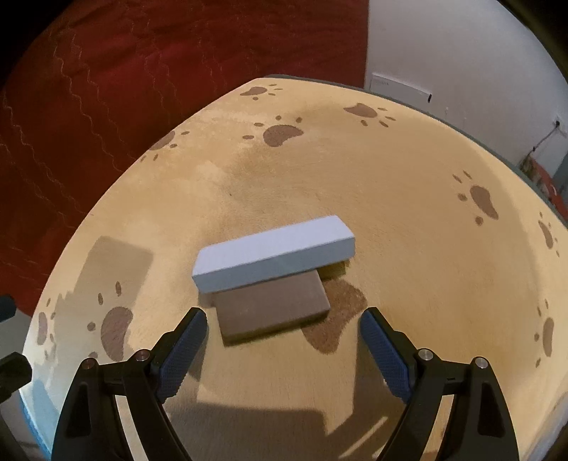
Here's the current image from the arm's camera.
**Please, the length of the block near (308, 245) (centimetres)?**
9.0

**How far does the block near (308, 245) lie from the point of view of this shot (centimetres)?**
11.4

